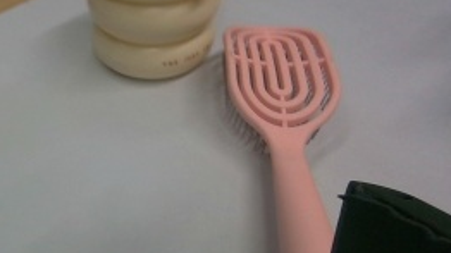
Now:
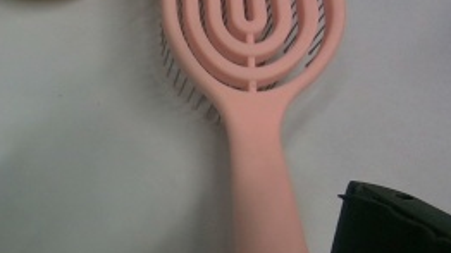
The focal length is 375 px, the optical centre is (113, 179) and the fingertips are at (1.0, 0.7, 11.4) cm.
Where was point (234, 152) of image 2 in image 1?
[274, 164]
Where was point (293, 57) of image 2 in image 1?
[310, 109]
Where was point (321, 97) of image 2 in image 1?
[334, 143]
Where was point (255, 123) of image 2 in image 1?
[287, 145]
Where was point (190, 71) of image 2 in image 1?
[244, 113]
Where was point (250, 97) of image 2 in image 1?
[283, 130]
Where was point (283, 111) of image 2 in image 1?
[305, 138]
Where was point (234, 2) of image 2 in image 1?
[271, 78]
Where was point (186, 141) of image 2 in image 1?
[241, 163]
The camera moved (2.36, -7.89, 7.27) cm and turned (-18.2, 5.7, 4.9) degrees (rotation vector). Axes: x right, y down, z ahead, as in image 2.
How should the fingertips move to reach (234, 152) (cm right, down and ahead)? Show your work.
Same point in image 1: (274, 164)
Lens distortion: small
With the camera's turn undone = (274, 164) rotated by (18.2, -5.7, -4.9) degrees = (234, 29)
Disparity in y = 29 − 152 = -123 px
Pixels from centre = 29 − 179 = -150 px
Depth = (focal length × move down − pixels from centre × move ahead) / disparity = (375 × (-7.89) − (-150) × 7.27) / (-123) = (-2958.75 − (-1090.5)) / (-123) = -1868.25 / (-123) = 15.2 cm
Right of the camera = (x − centre x) × depth / focal length = (234 − 113) × 15.2 / 375 = 4.9 cm
Down from the camera = (y − centre y) × depth / focal length = (152 − 179) × 15.2 / 375 = -1.1 cm
Offset = (right, down, depth) − fingertips = (4.9, -1.1, 15.2) − (1.0, 0.7, 11.4) = (3.9, -1.8, 3.8) cm
Between the fingers? no
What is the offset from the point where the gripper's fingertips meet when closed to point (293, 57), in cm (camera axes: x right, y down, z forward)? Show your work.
Same point in image 1: (310, 109)
Lens distortion: small
With the camera's turn undone = (310, 109) rotated by (18.2, -5.7, -4.9) degrees = (273, -37)
Disparity in y = -37 − 57 = -94 px
Pixels from centre = -37 − 179 = -216 px
Depth = (focal length × move down − pixels from centre × move ahead) / disparity = (375 × (-7.89) − (-216) × 7.27) / (-94) = (-2958.75 − (-1570.32)) / (-94) = -1388.43 / (-94) = 14.8 cm
Right of the camera = (x − centre x) × depth / focal length = (293 − 113) × 14.8 / 375 = 7.1 cm
Down from the camera = (y − centre y) × depth / focal length = (57 − 179) × 14.8 / 375 = -4.8 cm
Offset = (right, down, depth) − fingertips = (7.1, -4.8, 14.8) − (1.0, 0.7, 11.4) = (6.1, -5.5, 3.4) cm
Between the fingers? no
